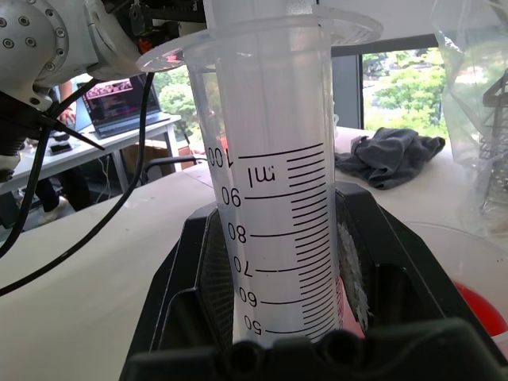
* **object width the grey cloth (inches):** 6.0
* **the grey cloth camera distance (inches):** 19.4
